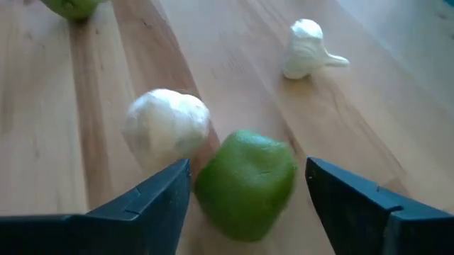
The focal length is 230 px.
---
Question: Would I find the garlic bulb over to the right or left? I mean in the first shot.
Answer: right

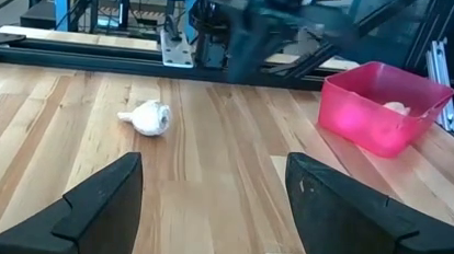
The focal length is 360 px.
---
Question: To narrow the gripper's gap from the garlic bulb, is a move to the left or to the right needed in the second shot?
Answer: left

